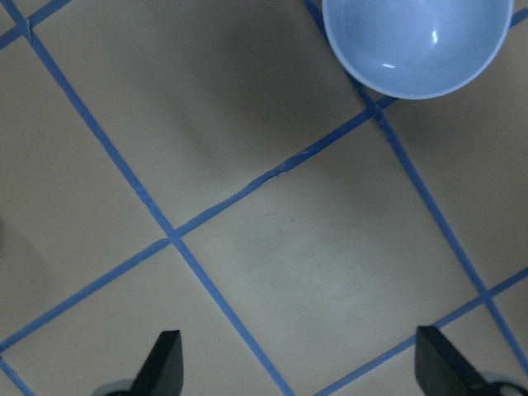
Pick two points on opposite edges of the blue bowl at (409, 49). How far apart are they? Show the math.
True span ≈ 12.9 cm
Edges: (332, 49), (498, 49)
Apparent span = 498 - 332 = 166 px
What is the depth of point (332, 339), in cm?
39.0
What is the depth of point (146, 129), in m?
0.35
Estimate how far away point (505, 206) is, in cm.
37.2
